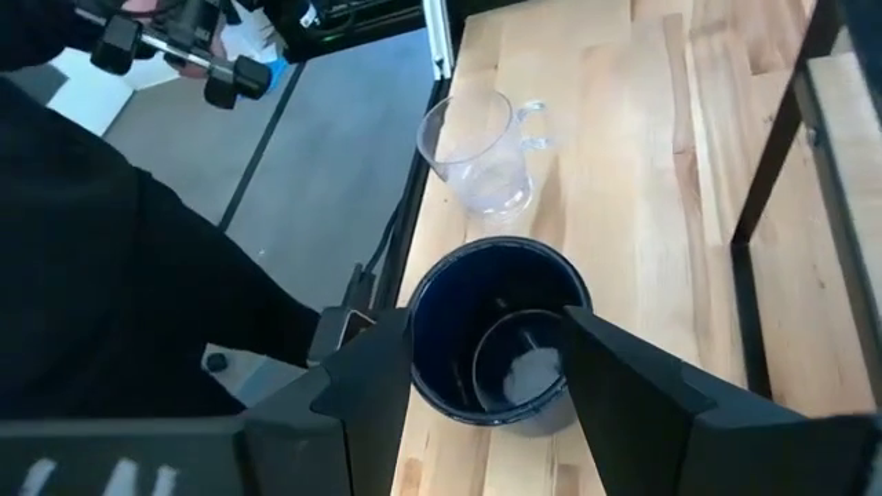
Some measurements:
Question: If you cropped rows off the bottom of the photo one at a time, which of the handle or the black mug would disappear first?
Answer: the black mug

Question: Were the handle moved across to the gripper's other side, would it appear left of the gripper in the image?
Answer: yes

